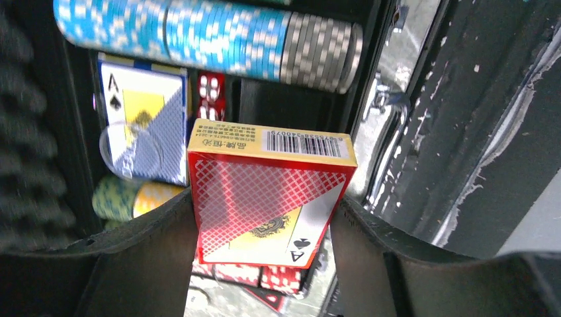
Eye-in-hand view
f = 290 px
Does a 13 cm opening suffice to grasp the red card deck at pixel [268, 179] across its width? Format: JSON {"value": true}
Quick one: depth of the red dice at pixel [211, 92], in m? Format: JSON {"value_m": 0.197}
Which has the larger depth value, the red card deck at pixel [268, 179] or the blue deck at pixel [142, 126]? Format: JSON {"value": "blue deck"}
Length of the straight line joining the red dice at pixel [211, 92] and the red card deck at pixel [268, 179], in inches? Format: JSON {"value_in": 4.3}
